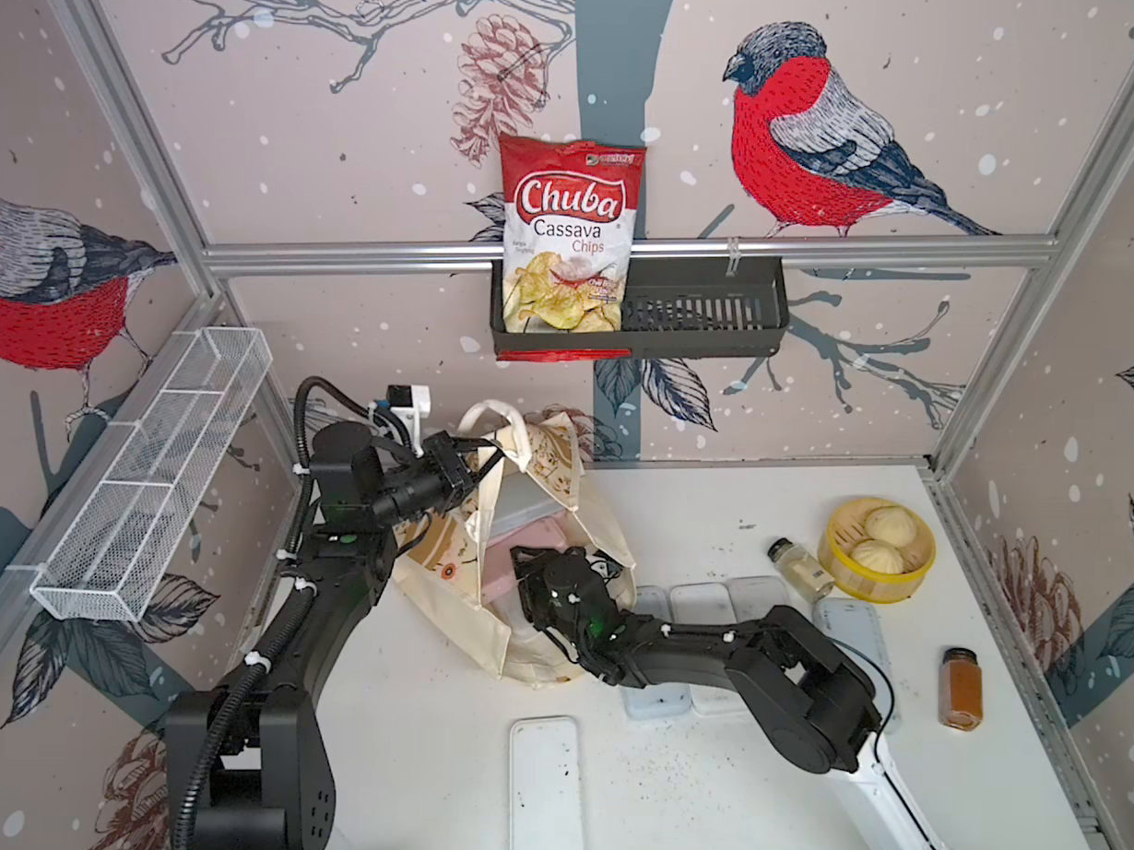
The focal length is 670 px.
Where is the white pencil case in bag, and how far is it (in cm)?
(544, 751), 86.8 cm
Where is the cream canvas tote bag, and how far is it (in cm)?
(442, 555), 88.1 cm
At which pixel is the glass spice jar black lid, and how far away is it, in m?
(798, 568), 1.041 m
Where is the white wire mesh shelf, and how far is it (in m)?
(196, 415), 0.871 m
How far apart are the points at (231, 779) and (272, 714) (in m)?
0.07
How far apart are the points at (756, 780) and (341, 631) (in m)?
0.57
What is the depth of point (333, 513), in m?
0.67
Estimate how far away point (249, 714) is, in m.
0.48
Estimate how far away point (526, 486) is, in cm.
80.2
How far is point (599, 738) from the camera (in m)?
0.91
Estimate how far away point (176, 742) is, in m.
0.45
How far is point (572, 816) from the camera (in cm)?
81.7
